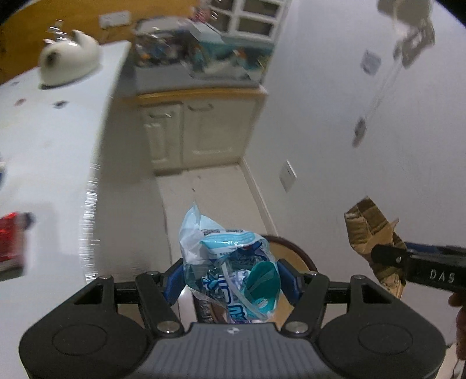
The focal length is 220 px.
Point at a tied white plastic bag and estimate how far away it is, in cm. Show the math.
Position in the image: (230, 266)
Edge pixels: (211, 301), (245, 231)
Size in the image = sqrt((245 - 211)^2 + (301 - 231)^2) = 78 px
True size: about 4.7 cm
Distance = focal length * true size / size in the image = 220 * 4.7 / 78 = 13.3 cm
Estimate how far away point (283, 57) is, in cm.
67.3
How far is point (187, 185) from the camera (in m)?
1.138
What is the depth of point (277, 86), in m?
0.766
